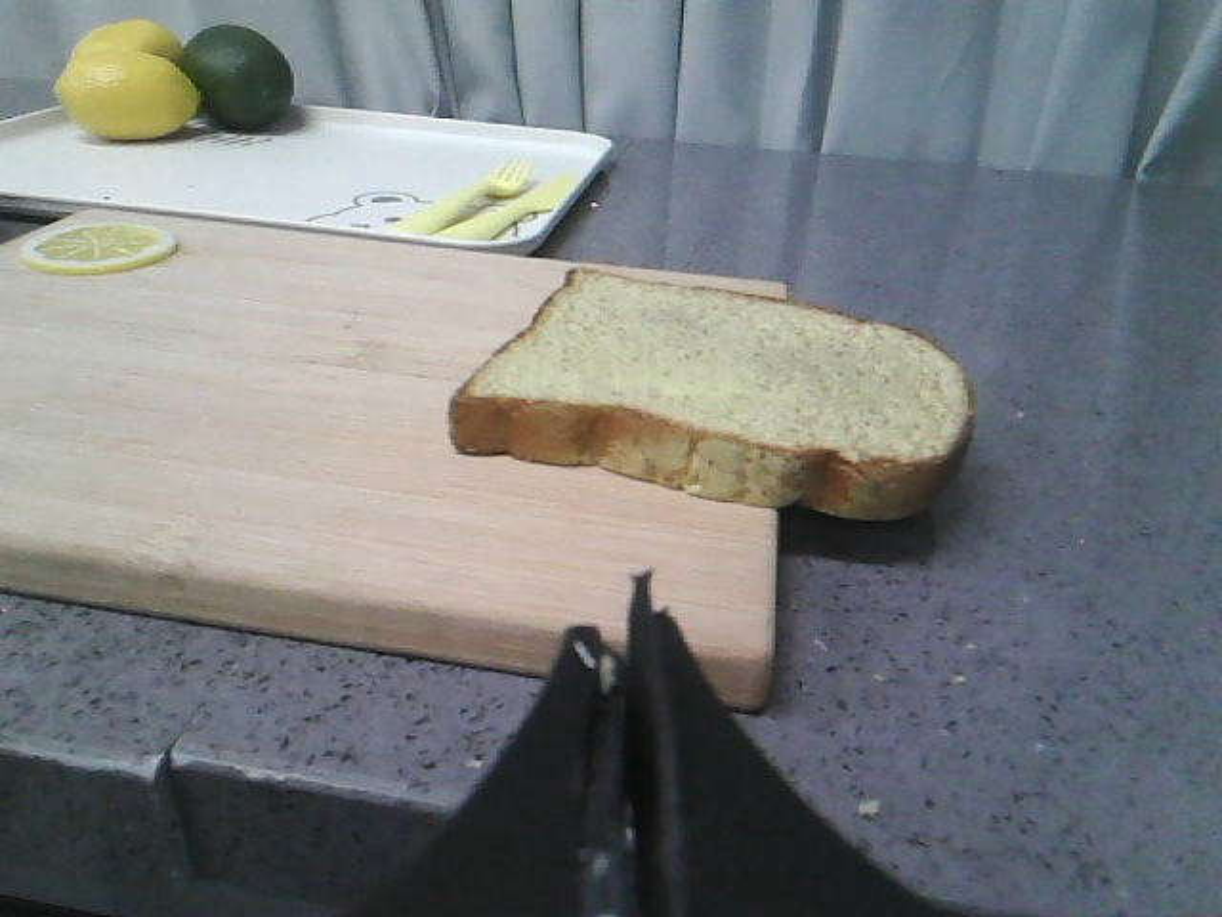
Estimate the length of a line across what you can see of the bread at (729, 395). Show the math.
True size: about 14.0 cm
Opposite edges: (496, 352), (969, 440)
Size in pixels = sqrt((969 - 496)^2 + (440 - 352)^2) = 481 px
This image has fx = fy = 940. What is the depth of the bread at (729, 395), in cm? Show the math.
Depth = focal length * true size / size in pixels = 940 * 14.0 / 481 = 27.4 cm
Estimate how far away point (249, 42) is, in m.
0.64
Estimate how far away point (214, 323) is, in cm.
34.1
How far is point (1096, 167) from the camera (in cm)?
70.1
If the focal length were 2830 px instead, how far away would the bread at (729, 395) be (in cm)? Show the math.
Depth = focal length * true size / size in pixels = 2830 * 14.0 / 481 = 82.4 cm
